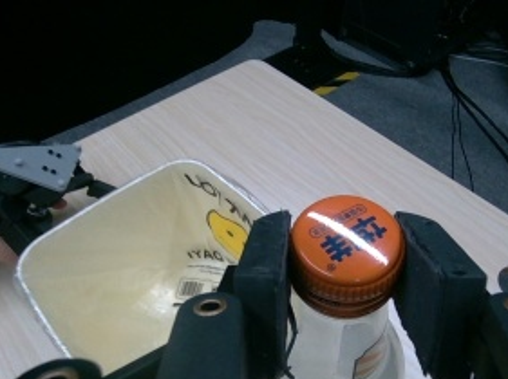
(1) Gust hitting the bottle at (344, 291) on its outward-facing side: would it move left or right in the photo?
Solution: Left
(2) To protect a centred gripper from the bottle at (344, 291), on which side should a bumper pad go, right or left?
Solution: Right
